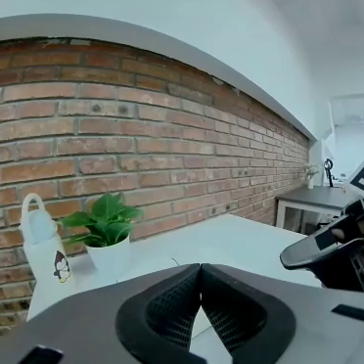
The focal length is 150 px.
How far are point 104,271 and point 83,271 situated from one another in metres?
0.091

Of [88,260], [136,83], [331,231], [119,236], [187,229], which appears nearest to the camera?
[331,231]

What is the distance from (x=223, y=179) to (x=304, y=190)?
1.349m

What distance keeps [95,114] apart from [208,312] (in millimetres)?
539

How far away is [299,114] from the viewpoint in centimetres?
107.7

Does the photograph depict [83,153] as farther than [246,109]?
No

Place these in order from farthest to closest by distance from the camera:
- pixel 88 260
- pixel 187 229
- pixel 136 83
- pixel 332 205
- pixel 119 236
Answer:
pixel 332 205 → pixel 187 229 → pixel 136 83 → pixel 88 260 → pixel 119 236

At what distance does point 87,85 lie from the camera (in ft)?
1.288

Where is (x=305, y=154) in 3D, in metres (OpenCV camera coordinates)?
(1.848, -0.456, 1.769)

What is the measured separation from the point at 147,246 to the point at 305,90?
2.289 metres

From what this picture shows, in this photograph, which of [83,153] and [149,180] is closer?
[83,153]

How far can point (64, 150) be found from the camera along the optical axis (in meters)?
0.378

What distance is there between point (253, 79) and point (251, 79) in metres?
0.023

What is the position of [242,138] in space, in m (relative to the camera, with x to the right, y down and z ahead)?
(0.353, -0.265, 0.819)

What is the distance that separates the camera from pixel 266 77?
0.710 metres

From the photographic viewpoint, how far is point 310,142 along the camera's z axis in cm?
185.3

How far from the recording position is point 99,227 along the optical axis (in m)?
0.297

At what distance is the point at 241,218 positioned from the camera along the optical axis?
68.8 cm

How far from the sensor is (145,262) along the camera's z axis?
1.223ft

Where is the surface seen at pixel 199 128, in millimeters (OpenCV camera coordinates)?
(73, -239, 638)

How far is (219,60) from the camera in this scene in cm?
49.5

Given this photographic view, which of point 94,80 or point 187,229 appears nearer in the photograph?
point 94,80

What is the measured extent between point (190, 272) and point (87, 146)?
0.467m
